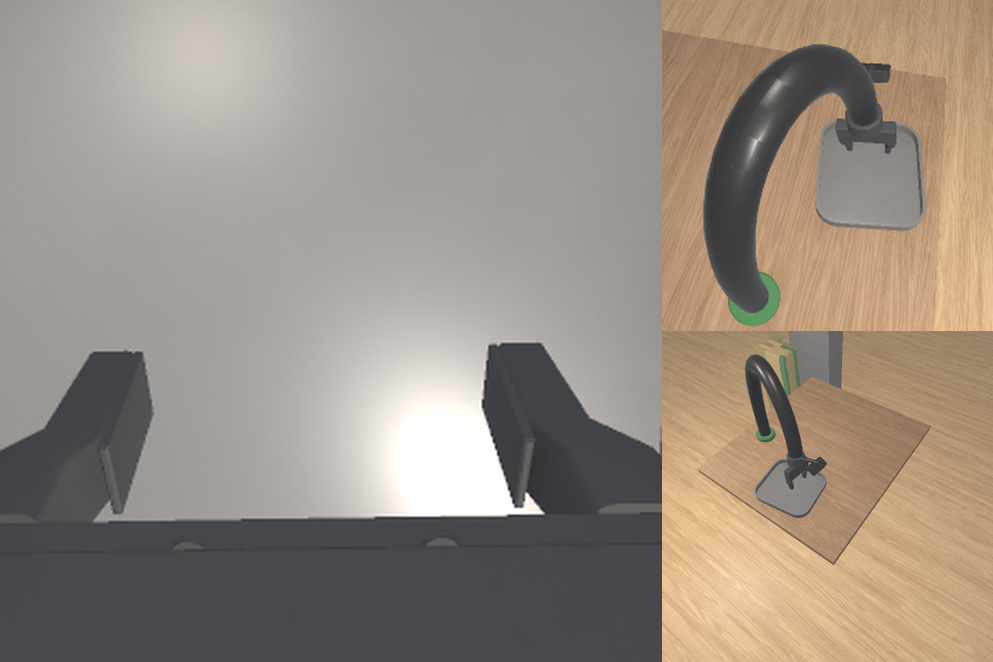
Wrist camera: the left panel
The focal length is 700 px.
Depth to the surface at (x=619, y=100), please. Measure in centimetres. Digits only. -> 17.9
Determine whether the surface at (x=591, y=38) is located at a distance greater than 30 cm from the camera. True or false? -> false
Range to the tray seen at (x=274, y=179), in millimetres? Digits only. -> 170
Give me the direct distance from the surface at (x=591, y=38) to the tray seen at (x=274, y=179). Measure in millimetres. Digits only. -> 86
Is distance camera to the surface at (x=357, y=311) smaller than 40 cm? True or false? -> true
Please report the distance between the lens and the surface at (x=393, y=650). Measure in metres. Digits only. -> 0.082
